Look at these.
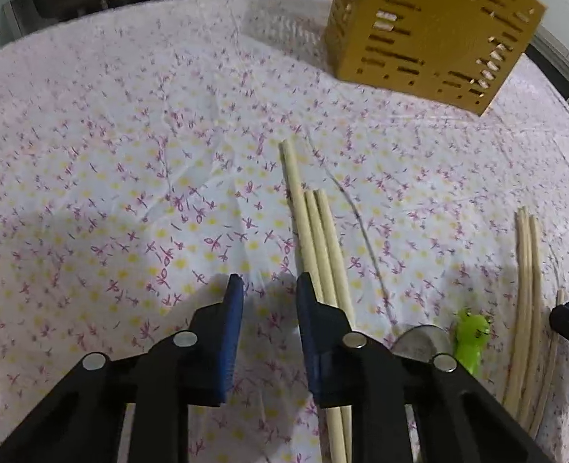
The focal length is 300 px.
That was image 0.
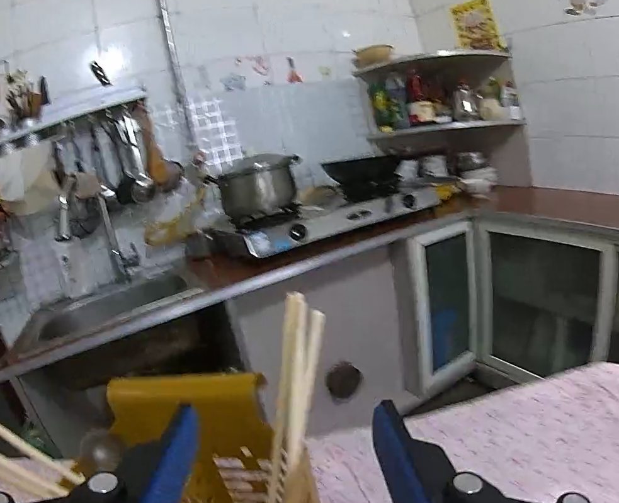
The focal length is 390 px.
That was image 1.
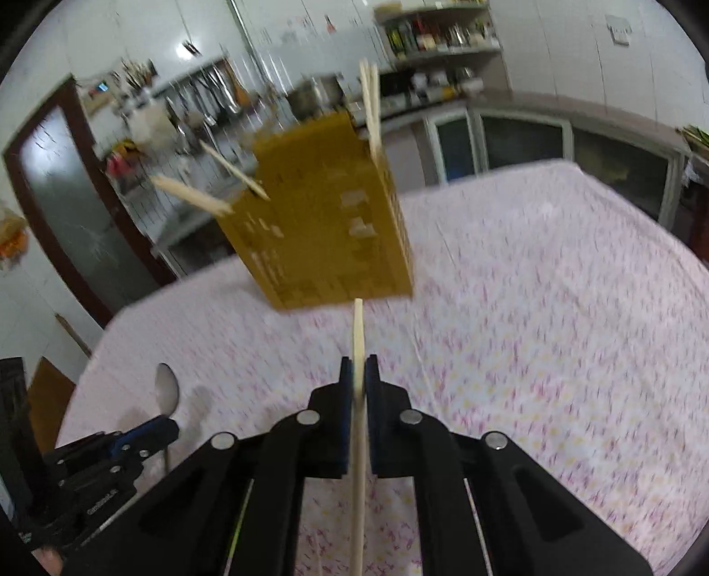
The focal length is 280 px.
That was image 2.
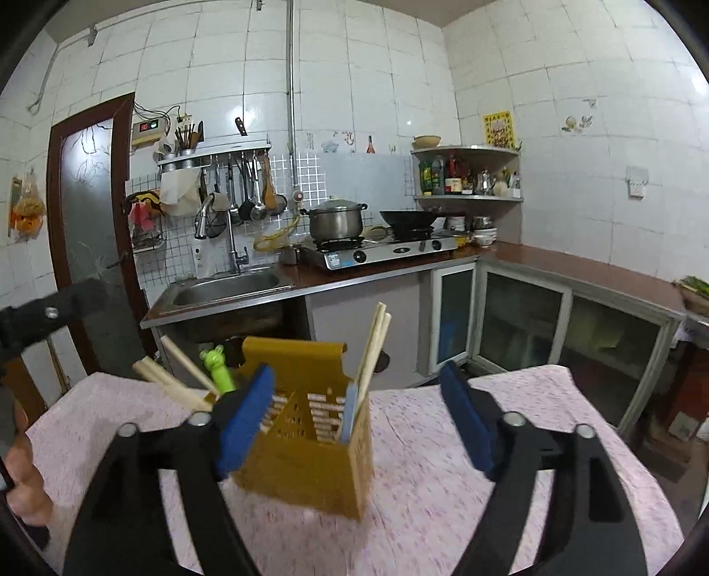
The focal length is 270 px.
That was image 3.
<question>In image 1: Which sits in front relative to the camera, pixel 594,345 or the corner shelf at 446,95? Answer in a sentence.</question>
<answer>Pixel 594,345 is closer.</answer>
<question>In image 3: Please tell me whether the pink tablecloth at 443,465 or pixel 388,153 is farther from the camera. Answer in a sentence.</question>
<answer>It would be pixel 388,153.</answer>
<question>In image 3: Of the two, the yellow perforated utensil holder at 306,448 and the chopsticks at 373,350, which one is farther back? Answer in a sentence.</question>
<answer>That's the chopsticks.</answer>
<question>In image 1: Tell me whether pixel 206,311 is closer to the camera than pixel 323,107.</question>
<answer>Yes.</answer>
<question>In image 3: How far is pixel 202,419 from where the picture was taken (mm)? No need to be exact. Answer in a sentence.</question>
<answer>I'd estimate 71mm.</answer>
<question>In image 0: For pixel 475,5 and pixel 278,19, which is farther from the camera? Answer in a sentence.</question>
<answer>Pixel 278,19 is farther.</answer>
